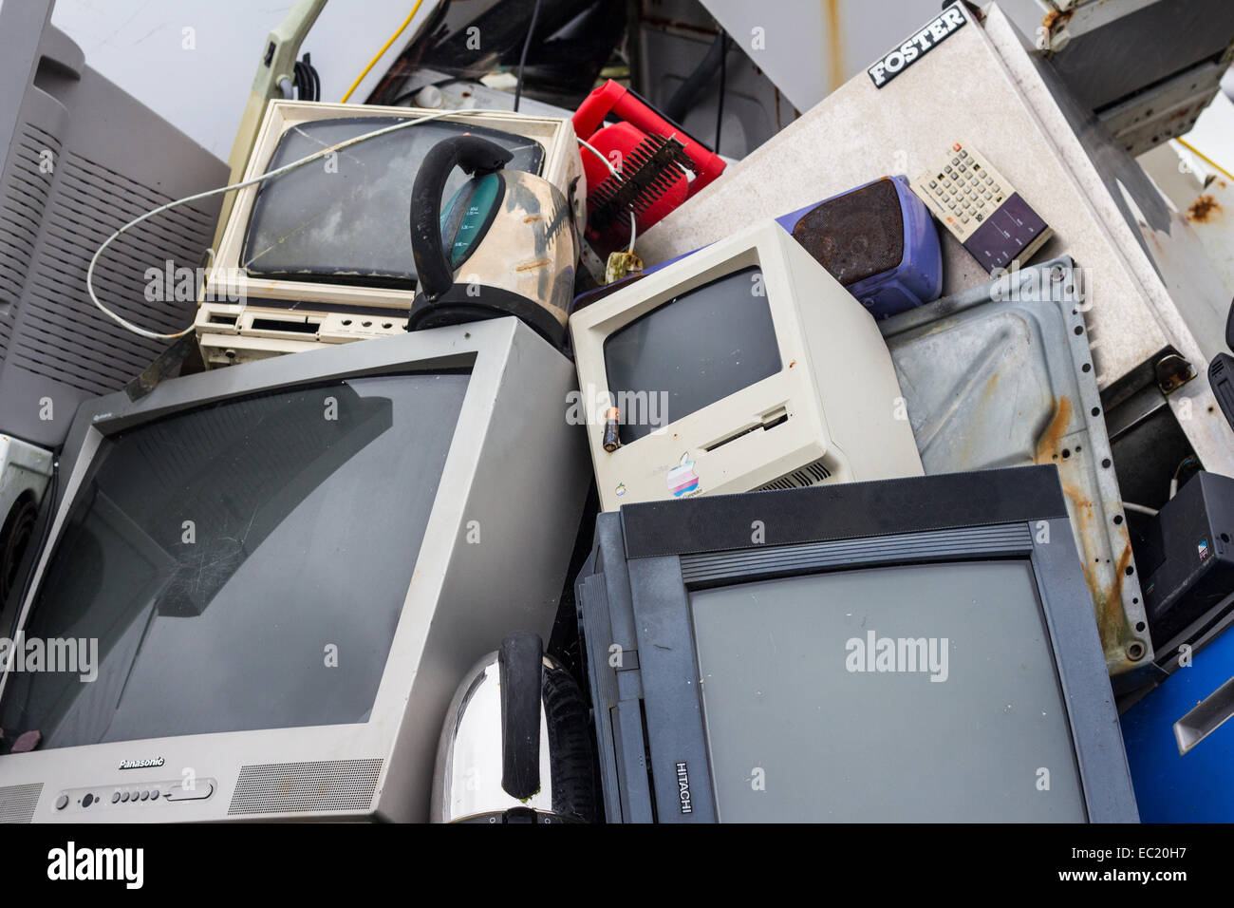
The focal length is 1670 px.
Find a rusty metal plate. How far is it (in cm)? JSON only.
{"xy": [1024, 416], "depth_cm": 187.4}
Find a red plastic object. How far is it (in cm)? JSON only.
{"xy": [632, 139], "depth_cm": 233.7}
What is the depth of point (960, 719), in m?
1.501
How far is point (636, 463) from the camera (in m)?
1.837
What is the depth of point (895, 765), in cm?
148.9
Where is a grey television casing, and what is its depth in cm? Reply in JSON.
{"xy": [817, 543], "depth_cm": 156.8}
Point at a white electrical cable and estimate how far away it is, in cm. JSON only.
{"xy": [241, 187], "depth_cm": 207.6}
